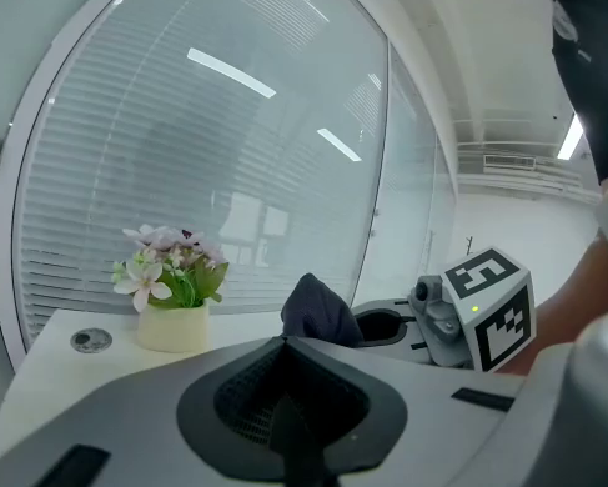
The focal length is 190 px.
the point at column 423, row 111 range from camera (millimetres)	1307
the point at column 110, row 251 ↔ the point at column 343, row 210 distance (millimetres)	684
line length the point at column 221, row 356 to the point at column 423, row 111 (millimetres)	2018
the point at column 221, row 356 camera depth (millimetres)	74
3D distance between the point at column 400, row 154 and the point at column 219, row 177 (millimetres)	1009
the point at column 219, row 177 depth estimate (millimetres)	381
